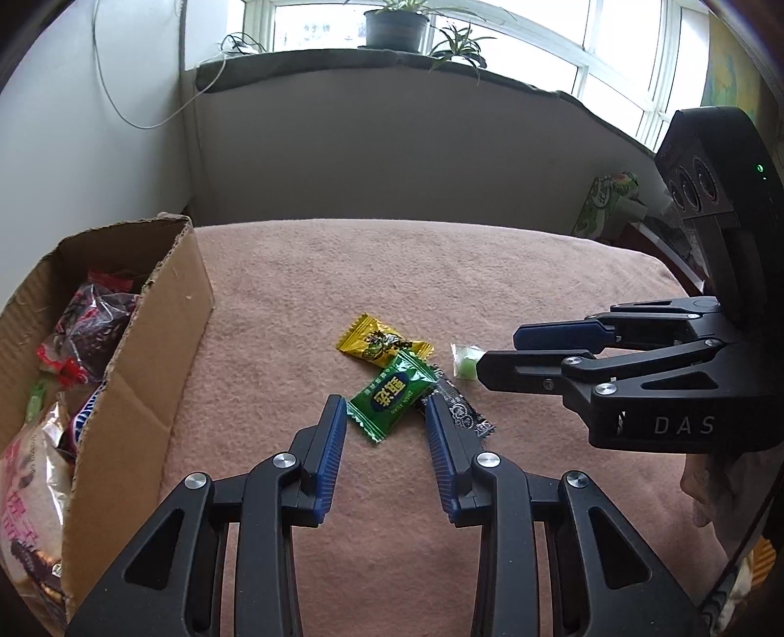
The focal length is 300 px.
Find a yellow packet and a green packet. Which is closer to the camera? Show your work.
Yellow packet: at (368, 339), depth ~ 16.9 cm
Green packet: at (377, 407), depth ~ 14.3 cm
Compare the depths: 14.3 < 16.9
Closer: green packet
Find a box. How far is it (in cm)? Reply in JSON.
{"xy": [151, 405], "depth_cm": 10.0}
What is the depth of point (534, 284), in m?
0.233
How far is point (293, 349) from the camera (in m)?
0.165
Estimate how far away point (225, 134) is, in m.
0.489
